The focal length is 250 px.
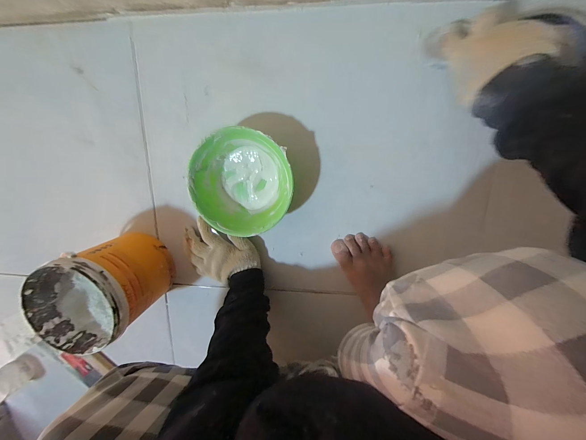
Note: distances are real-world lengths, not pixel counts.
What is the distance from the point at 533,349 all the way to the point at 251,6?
499mm

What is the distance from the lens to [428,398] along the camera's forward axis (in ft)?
0.50

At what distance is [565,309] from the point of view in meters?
0.12

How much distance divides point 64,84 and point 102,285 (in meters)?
0.51

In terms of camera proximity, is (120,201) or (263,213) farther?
(120,201)

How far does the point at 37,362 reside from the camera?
2.085 feet

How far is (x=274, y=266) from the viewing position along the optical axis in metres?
0.49

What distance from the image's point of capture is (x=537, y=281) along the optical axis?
13.3 centimetres

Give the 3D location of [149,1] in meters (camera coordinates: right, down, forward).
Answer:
(-0.212, -0.323, 0.375)

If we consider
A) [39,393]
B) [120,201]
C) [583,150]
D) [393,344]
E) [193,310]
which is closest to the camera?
[393,344]

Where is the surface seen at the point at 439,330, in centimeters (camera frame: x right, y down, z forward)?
(8.6, 6.5, 14.9)

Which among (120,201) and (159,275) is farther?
(120,201)

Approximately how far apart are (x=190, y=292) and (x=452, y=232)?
55.0 centimetres

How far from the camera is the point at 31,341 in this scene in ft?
2.06

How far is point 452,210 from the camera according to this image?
0.44 m

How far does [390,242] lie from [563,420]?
36.2 cm

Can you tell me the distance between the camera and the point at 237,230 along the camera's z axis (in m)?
0.43

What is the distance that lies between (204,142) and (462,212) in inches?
17.38

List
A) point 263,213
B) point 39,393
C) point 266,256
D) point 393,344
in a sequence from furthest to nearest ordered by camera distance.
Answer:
point 39,393
point 266,256
point 263,213
point 393,344

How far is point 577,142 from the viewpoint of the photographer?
234 millimetres

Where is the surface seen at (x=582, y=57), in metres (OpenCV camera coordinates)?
(0.339, -0.189, 0.297)

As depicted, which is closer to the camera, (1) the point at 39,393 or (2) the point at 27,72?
(2) the point at 27,72

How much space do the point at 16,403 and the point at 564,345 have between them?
107.2 cm
